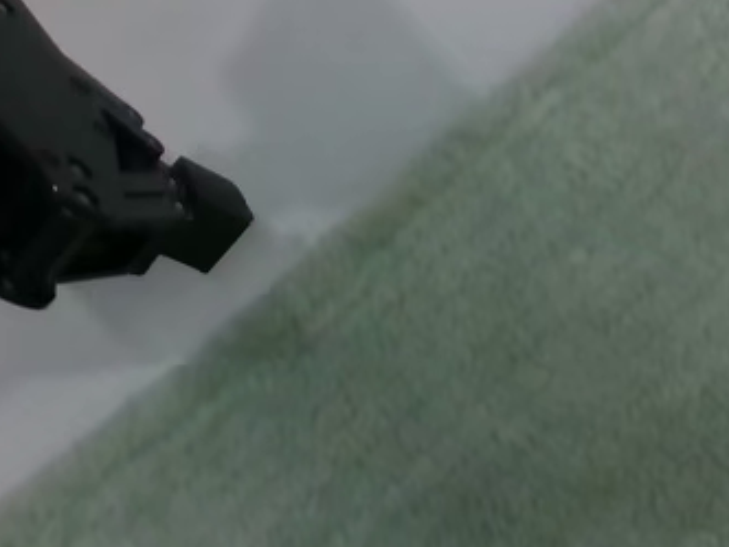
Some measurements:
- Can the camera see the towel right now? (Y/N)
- Y
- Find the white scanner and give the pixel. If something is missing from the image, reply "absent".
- absent
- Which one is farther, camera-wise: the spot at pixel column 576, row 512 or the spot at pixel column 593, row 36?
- The spot at pixel column 593, row 36
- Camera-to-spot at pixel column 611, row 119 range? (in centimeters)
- 34 centimeters
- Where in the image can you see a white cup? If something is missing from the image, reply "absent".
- absent
